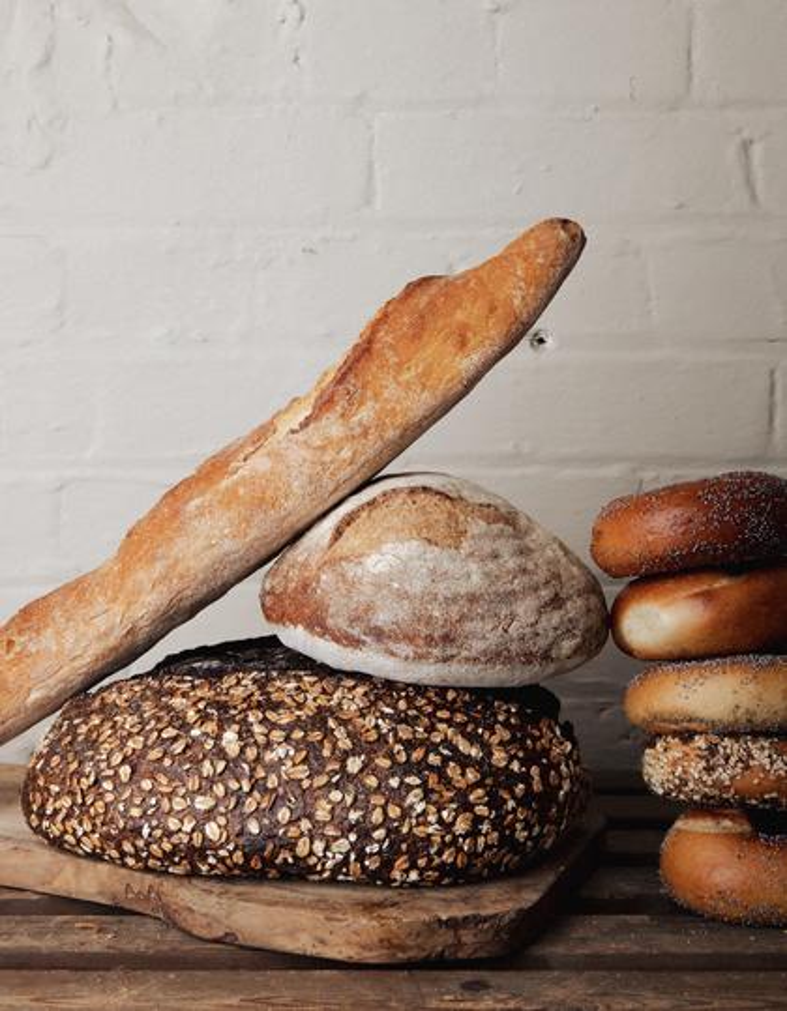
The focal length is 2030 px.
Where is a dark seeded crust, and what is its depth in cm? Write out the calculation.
Position in the image: (304, 776)
Endpoints: (34, 764), (585, 787)
Apparent size = sqrt((585 - 34)**2 + (787 - 764)**2) = 551 px
True size ~ 28.7 cm
Depth = focal length * true size / apparent size = 2030 * 28.7 / 551 = 105.7 cm
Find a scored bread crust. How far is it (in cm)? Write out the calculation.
Position in the image: (433, 590)
Endpoints: (268, 571), (606, 609)
Apparent size = sqrt((606 - 268)**2 + (609 - 571)**2) = 340 px
True size ~ 18.2 cm
Depth = focal length * true size / apparent size = 2030 * 18.2 / 340 = 108.7 cm
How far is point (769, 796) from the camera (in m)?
1.030
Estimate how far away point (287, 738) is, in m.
1.054
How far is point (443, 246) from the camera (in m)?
1.441
